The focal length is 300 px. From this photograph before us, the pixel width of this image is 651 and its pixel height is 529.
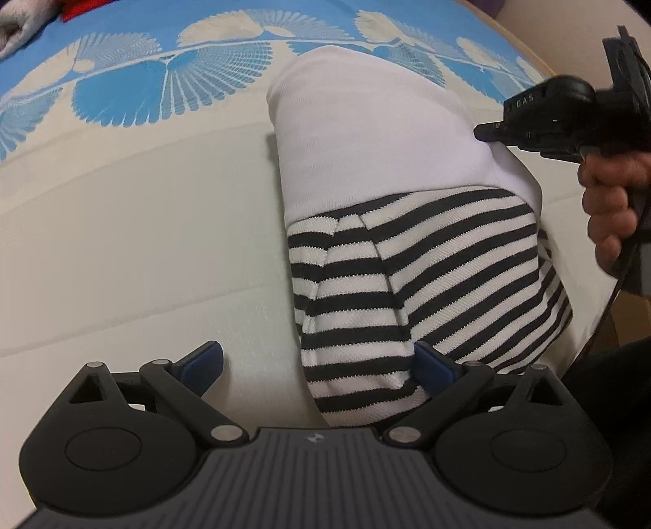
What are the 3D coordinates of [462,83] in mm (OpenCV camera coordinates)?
(240, -311, 391)

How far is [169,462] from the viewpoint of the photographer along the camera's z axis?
0.152 feet

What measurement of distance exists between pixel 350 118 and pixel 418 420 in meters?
0.168

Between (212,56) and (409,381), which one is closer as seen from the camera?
(409,381)

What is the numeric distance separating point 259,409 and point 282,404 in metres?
0.013

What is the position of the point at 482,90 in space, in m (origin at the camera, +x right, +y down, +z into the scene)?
(0.287, -0.316, 0.403)

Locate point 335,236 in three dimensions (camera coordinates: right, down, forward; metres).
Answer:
(0.009, -0.018, 0.152)

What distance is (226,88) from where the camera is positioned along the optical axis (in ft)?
0.887

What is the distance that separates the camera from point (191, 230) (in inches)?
7.30

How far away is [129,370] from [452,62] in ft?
2.096

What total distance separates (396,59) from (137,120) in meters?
0.370

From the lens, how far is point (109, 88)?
0.243 meters

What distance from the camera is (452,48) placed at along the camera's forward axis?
46.5 centimetres

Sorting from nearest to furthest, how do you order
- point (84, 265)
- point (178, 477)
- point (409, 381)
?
1. point (178, 477)
2. point (409, 381)
3. point (84, 265)

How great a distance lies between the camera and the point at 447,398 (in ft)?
0.242

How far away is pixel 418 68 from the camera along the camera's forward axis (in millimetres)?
371

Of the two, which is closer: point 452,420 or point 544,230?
point 452,420

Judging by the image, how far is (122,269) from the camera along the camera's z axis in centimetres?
16.4

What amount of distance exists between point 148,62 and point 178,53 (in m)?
0.041

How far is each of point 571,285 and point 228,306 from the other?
365 millimetres

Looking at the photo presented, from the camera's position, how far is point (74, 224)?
16.3 centimetres

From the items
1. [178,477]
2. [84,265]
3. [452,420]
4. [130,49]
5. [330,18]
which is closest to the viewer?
[178,477]

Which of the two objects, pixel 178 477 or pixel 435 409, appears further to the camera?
pixel 435 409
